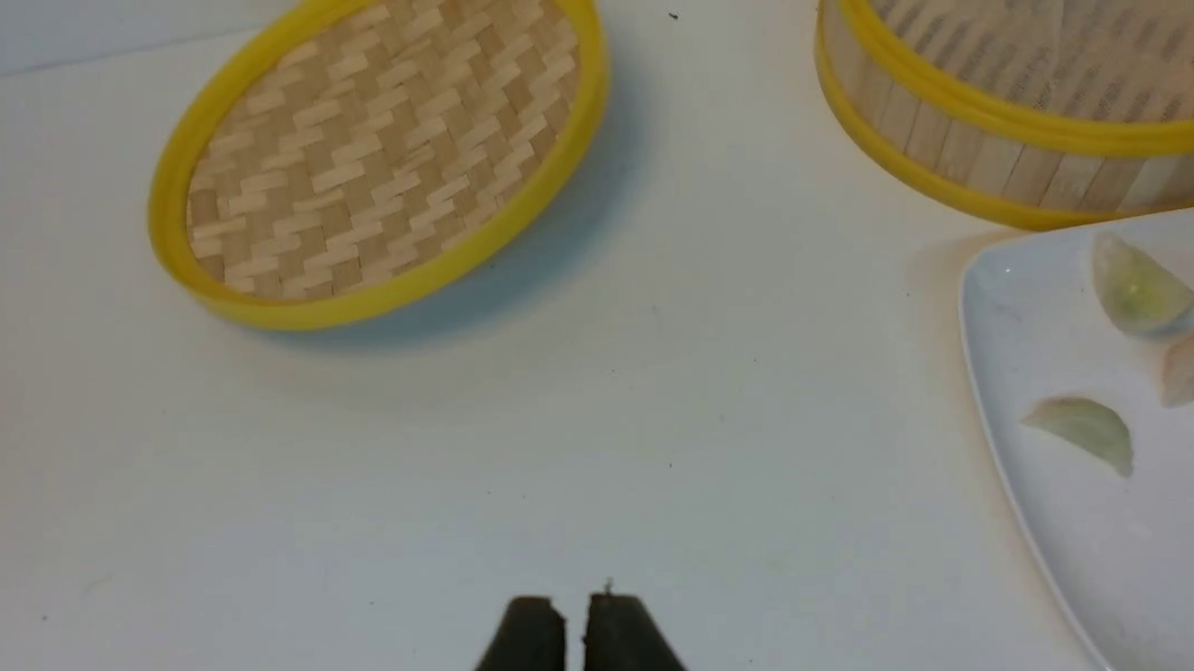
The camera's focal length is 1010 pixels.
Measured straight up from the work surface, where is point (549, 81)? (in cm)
About 6 centimetres
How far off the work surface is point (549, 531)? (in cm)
About 0 centimetres
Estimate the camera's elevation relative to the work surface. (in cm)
About 44 centimetres
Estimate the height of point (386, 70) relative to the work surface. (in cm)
About 2 centimetres
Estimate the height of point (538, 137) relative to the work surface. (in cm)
About 7 centimetres
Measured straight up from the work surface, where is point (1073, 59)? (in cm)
About 3 centimetres
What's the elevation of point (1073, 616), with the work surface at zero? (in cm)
About 2 centimetres
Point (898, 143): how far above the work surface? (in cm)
About 2 centimetres
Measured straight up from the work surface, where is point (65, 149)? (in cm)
About 0 centimetres
